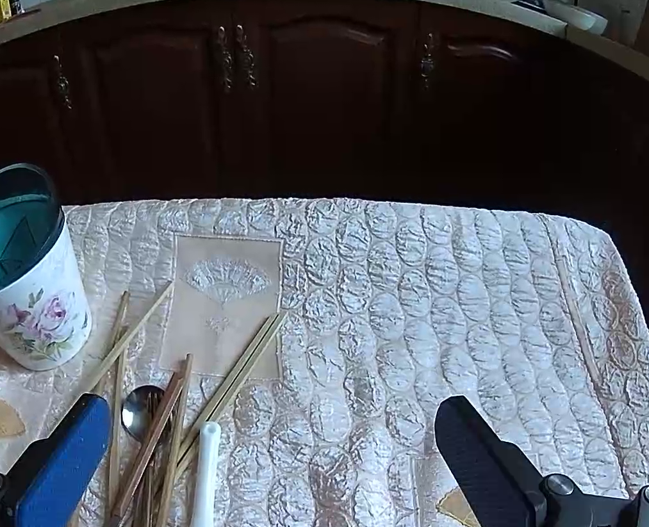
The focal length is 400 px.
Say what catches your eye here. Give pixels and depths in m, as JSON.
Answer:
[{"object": "metal spoon", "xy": [141, 411], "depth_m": 0.266}, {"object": "cream tablecloth", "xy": [423, 321], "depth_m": 0.366}]

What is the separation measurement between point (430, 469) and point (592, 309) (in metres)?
0.262

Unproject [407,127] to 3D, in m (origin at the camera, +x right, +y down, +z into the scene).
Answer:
(0.223, -0.354, 0.981)

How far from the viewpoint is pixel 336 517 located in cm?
22.4

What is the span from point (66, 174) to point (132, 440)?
1.001m

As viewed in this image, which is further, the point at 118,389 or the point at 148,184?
the point at 148,184

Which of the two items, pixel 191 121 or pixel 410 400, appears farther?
pixel 191 121

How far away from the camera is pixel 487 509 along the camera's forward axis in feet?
0.237

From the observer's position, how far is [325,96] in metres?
0.910

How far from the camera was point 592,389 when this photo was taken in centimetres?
30.6

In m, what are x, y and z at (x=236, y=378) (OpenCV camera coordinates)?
(-0.069, 0.092, 0.303)

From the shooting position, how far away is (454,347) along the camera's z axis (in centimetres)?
34.7

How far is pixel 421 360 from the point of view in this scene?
0.334 m

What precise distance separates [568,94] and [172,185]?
3.800ft

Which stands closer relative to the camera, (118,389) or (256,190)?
(118,389)

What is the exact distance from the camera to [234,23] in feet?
2.499

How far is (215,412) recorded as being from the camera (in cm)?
27.8

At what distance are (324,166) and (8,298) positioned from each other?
904 millimetres
